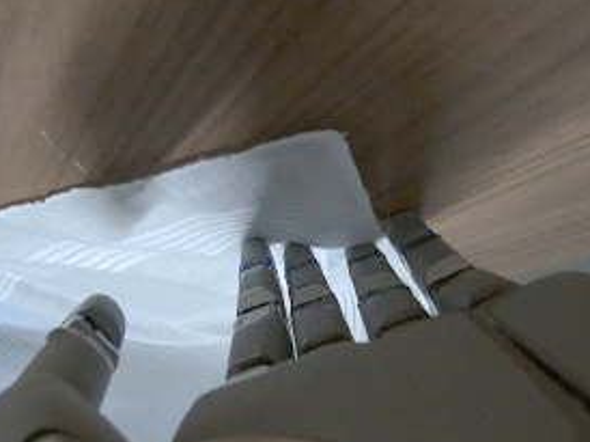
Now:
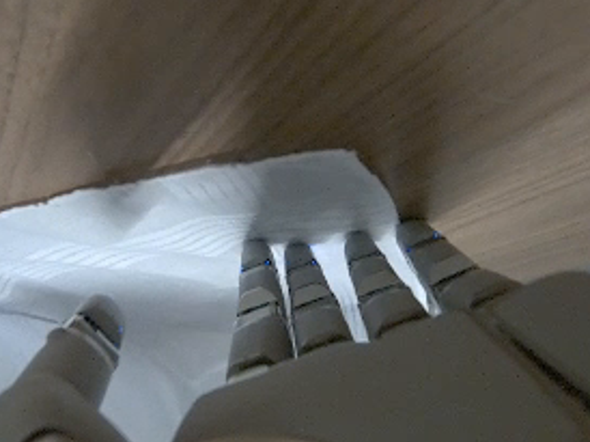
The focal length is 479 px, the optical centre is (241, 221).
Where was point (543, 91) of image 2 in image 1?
[527, 56]
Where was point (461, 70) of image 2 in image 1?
[434, 30]
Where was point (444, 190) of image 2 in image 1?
[431, 173]
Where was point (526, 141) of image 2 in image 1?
[512, 115]
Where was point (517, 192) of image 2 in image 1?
[508, 175]
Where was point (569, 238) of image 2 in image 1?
[567, 227]
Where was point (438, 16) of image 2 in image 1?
out of view
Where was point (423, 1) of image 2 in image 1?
out of view
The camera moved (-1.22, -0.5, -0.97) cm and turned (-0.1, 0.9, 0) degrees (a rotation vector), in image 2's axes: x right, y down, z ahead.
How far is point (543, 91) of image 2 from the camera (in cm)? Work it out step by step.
In image 1: (527, 56)
Lens distortion: small, but non-square pixels can throw off triangulation
Depth by eye: about 12.0 cm
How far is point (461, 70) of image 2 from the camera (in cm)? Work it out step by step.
In image 1: (434, 30)
Lens distortion: small, but non-square pixels can throw off triangulation
Depth by eye: about 11.3 cm
